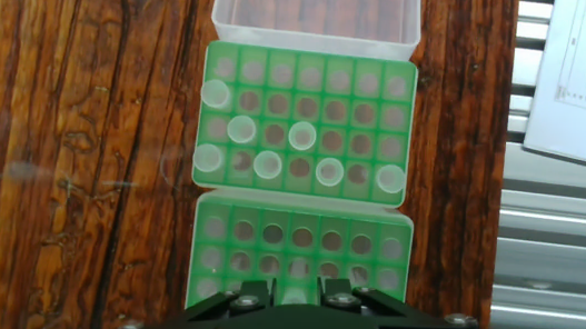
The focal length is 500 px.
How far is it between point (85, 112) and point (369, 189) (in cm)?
26.3

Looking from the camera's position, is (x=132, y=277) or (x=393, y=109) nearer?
(x=393, y=109)

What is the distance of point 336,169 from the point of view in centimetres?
27.0

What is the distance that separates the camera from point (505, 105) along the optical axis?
1.332 feet

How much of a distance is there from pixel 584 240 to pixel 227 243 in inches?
11.97

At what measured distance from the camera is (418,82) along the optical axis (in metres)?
0.409

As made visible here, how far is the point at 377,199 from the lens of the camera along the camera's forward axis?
0.902ft

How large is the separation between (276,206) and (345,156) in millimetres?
47

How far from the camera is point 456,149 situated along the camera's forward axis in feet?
1.339

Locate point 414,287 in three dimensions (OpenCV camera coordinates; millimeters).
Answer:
(98, 99, 408)

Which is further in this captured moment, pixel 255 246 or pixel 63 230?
pixel 63 230

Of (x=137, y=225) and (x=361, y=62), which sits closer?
(x=361, y=62)

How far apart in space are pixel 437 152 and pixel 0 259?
368 millimetres

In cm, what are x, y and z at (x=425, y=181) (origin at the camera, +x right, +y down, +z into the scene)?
(10.8, 1.4, 40.9)

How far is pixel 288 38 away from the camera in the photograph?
0.293 metres

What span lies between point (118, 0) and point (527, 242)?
390 mm

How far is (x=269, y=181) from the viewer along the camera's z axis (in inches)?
10.74

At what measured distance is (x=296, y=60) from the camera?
279mm

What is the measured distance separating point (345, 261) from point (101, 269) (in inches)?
9.30

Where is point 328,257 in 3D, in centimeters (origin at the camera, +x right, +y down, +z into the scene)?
(1.9, 5.0, 27.4)

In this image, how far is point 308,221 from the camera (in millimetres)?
273
